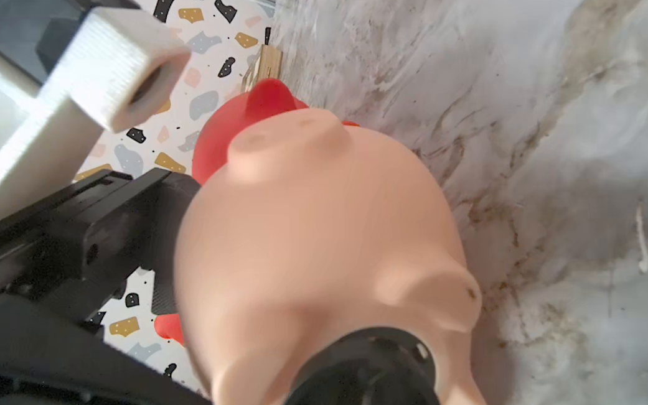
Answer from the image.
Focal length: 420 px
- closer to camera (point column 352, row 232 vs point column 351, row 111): point column 352, row 232
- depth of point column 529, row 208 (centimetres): 14.6
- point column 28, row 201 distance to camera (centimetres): 15.8
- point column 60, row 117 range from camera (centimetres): 13.2
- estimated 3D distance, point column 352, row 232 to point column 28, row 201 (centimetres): 11.8
